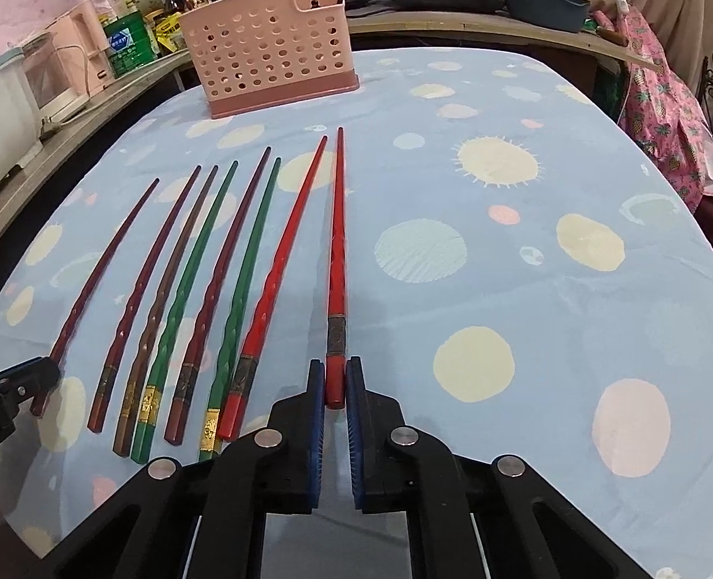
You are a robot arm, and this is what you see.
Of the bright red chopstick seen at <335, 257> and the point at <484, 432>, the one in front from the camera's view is the point at <484, 432>.
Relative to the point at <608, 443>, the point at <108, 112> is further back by 268 millimetres.
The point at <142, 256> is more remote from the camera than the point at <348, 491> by 101 millimetres.
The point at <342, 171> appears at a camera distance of 232 millimetres.
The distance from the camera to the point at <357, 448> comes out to 77 millimetres.
